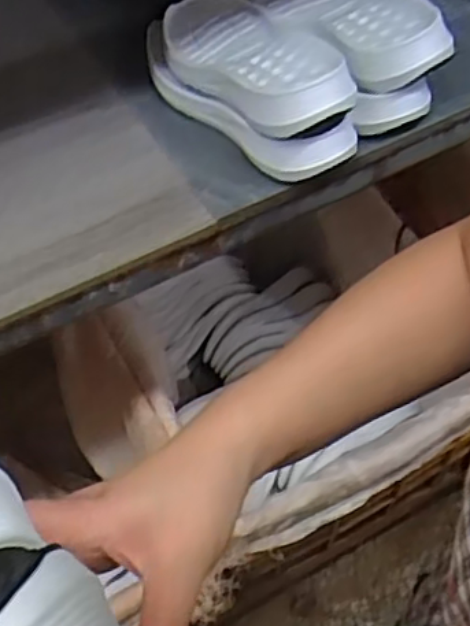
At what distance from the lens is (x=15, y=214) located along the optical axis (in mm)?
732

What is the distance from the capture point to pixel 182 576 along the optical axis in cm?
33.1

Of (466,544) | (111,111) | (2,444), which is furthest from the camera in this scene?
(2,444)

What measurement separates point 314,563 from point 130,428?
1.598 ft

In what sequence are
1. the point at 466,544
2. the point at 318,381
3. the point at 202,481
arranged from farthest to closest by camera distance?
the point at 318,381 → the point at 202,481 → the point at 466,544

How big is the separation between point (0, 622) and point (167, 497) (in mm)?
153

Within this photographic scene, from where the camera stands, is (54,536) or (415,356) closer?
(54,536)

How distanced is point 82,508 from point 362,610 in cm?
122.8

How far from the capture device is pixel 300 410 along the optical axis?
0.392m

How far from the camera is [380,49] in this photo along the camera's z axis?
0.689 m

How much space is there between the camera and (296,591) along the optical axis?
1413mm

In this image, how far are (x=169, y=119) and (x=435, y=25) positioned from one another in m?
0.265

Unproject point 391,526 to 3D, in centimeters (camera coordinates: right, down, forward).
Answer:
(28.3, 38.8, 140.8)

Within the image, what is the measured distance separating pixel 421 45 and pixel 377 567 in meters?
1.056

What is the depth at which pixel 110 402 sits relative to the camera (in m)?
1.098

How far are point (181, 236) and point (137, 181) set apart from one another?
9.2 cm

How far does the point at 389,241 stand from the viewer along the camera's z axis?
123.6cm

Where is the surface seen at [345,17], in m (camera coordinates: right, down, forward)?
(0.106, -0.281, 0.766)

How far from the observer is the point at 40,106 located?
0.976 meters

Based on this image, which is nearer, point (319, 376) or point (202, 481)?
point (202, 481)

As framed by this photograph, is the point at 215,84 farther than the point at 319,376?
Yes

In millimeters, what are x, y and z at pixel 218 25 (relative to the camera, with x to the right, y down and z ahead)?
(-15, -286, 813)

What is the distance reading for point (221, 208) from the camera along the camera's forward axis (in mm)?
699
